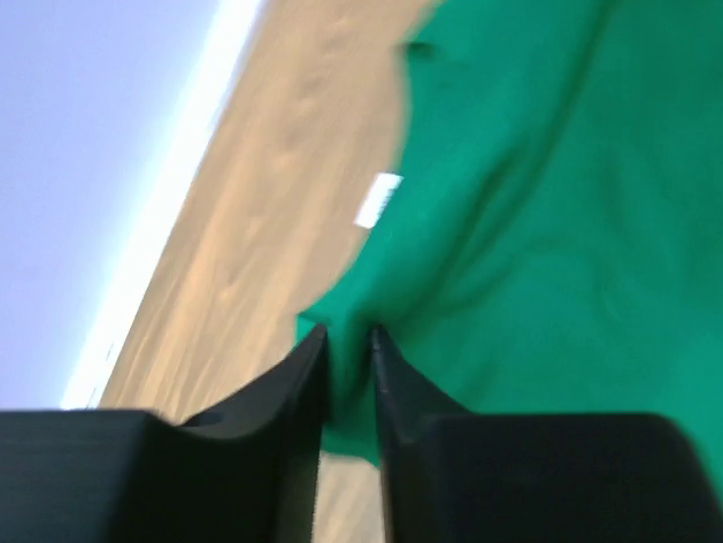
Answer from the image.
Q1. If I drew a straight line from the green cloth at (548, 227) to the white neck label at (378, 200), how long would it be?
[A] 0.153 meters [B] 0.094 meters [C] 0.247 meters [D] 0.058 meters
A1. [B]

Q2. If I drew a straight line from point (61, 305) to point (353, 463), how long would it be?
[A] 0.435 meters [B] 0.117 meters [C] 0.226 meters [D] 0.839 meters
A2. [C]

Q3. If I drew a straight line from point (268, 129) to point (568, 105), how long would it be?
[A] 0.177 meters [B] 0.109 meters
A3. [A]

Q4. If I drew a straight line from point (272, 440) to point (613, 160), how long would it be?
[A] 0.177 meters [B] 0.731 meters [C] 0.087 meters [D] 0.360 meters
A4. [A]

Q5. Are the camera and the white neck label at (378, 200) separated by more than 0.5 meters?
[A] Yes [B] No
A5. [B]

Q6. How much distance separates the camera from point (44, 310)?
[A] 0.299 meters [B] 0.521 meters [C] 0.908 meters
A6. [A]

